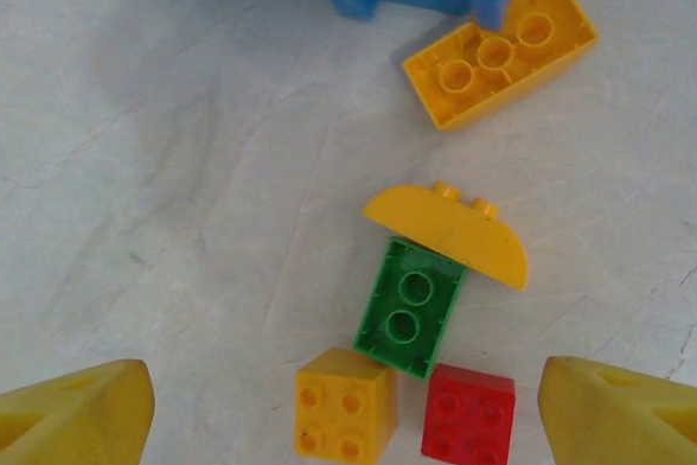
<question>If you average the pixel positions of the curved yellow brick at pixel x=467, y=234 and the yellow-orange brick at pixel x=345, y=392, is the result to the left or right of the curved yellow brick at pixel x=467, y=234?
(A) left
(B) right</question>
<answer>(A)</answer>
<question>If the hand sits mid-frame, which side of it, left or right, has less room to spare because of the curved yellow brick at pixel x=467, y=234?
(A) right
(B) left</question>
<answer>(A)</answer>
<question>In a y-up frame laid over the photo, is the y component of the offset vector from the curved yellow brick at pixel x=467, y=234 toward the yellow-orange brick at pixel x=345, y=392 negative or positive?
(A) positive
(B) negative</question>
<answer>(B)</answer>
